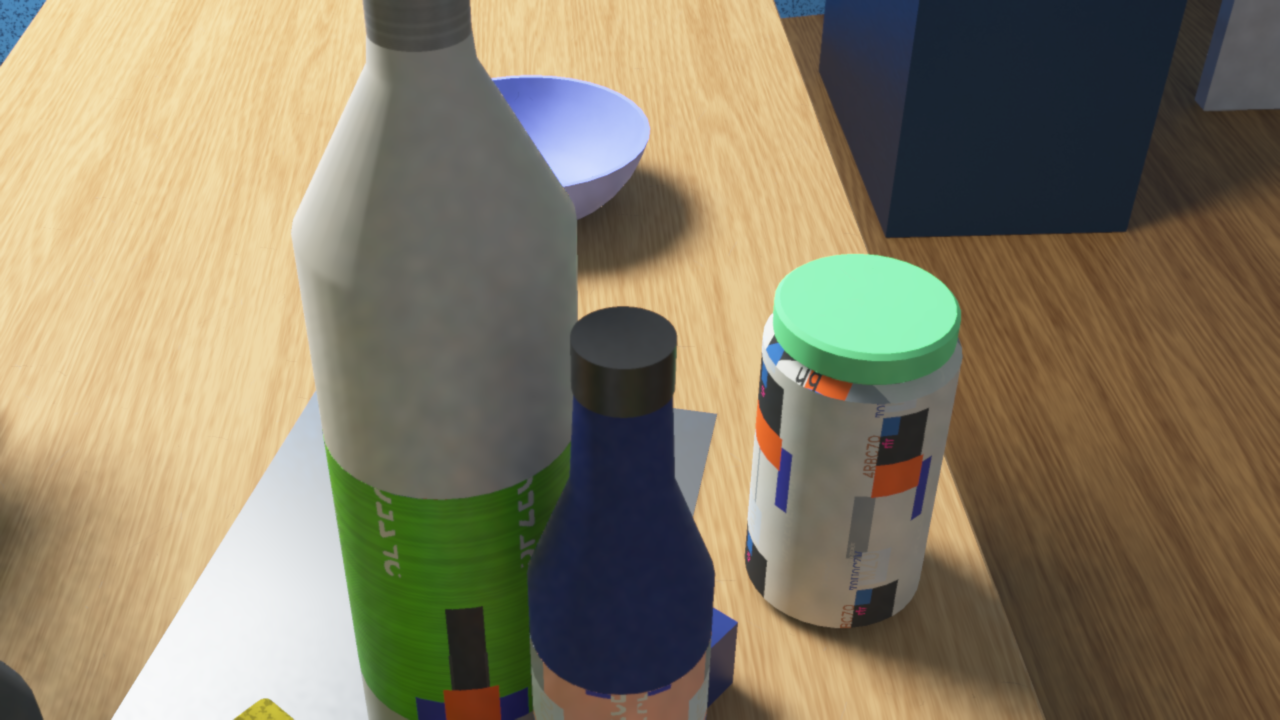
Not the length, the width: how wide is the jar, in mm? Tell me briefly.
Answer: 76 mm, roughly.
From the jar at (850, 437), how far is the bottle at (621, 542), in mm? Tell me briefly.
Answer: Close to 158 mm.
Need to know how long the jar is before moving on. In mm, please. Tell me briefly.
Answer: 161 mm.
The jar is how far from the camera, in mm? Tell me briefly.
Answer: It's roughly 537 mm from the lens.
